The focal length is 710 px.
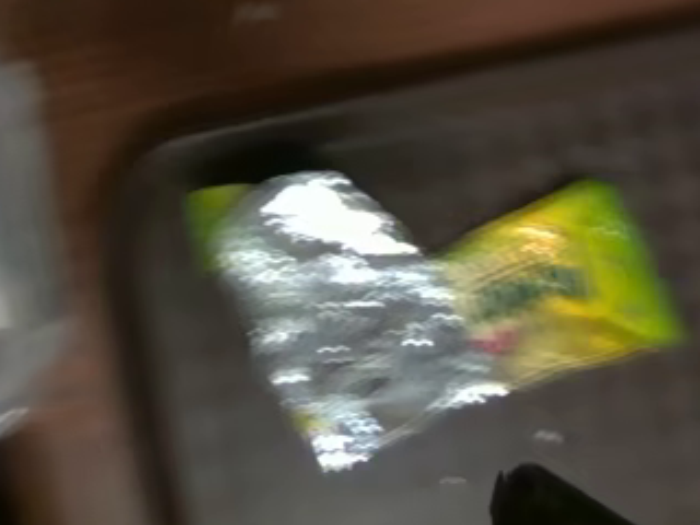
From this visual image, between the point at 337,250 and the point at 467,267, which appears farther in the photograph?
the point at 467,267

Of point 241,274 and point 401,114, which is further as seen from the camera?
point 401,114

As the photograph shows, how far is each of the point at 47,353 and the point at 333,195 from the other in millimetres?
110

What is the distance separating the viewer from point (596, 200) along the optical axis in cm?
26.7

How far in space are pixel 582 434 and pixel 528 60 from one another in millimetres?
134

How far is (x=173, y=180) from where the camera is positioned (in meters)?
0.243

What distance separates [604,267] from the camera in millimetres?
266

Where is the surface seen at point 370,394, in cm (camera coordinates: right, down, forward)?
(0.5, 4.1, 22.3)

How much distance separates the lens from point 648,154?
0.889 feet

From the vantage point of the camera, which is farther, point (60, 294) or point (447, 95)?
point (447, 95)

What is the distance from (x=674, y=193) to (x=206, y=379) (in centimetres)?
17.9

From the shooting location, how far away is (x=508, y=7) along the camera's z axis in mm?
268

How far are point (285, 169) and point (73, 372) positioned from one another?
0.340 feet

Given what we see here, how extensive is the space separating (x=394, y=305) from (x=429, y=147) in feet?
0.232

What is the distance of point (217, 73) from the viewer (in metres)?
0.250

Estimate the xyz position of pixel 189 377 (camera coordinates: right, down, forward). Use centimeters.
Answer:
(-5.6, 4.0, 24.3)

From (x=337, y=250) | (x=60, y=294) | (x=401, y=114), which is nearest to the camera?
(x=337, y=250)

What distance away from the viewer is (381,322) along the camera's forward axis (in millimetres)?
214

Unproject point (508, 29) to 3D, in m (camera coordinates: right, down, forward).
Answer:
(0.056, -0.085, 0.268)

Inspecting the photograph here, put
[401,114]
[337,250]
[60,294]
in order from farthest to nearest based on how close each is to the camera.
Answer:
[401,114], [60,294], [337,250]

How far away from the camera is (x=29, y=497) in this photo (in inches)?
9.22

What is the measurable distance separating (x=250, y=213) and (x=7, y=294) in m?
0.091

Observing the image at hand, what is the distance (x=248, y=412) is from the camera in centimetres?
24.6
